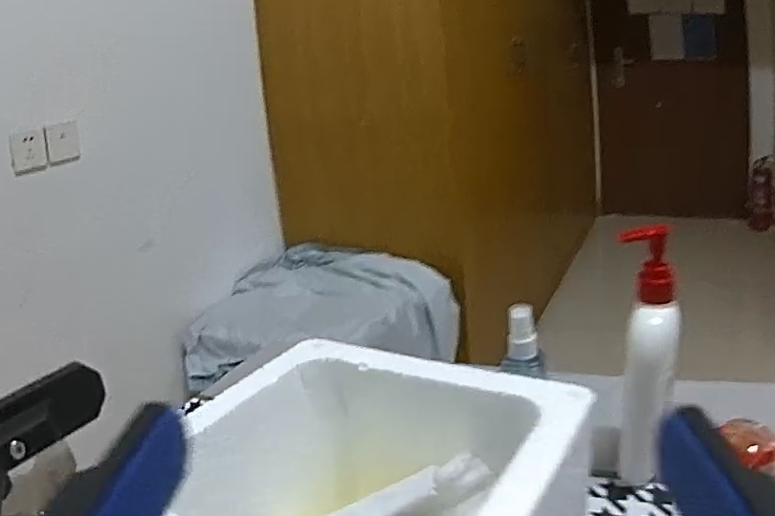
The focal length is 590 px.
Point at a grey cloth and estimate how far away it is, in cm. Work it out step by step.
Position in the image: (379, 301)
Edges: (190, 325), (453, 292)
Span in pixels = √((453 − 190)² + (325 − 292)²) = 265 px
Actual span ≈ 68.8 cm
Depth = focal length × actual span ÷ span in pixels = 590 × 68.8 ÷ 265 = 153.2 cm
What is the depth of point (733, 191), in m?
3.442
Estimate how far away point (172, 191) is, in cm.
137.5
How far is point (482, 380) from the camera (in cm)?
29.0
